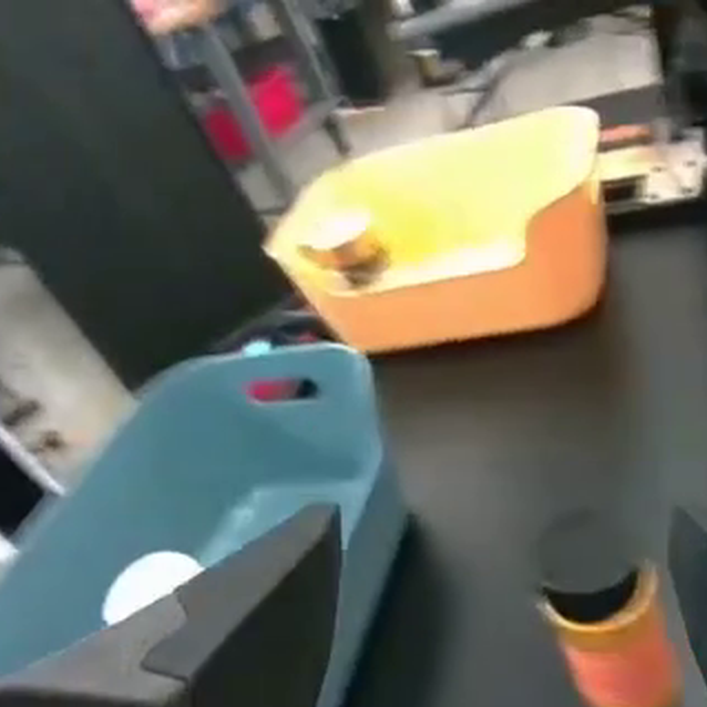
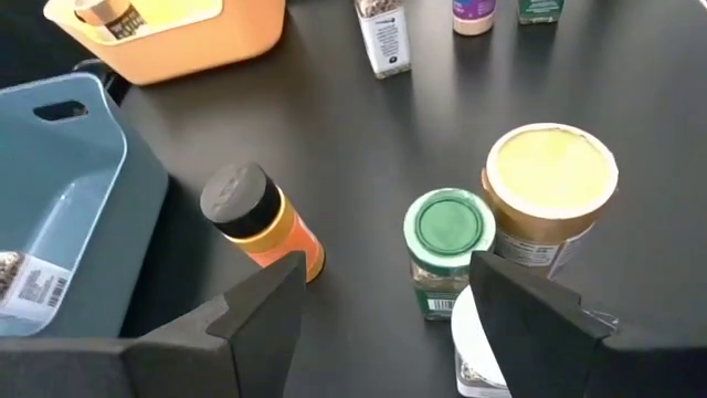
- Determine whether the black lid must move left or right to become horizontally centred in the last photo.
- Right.
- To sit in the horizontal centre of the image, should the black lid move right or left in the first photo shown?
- Left.
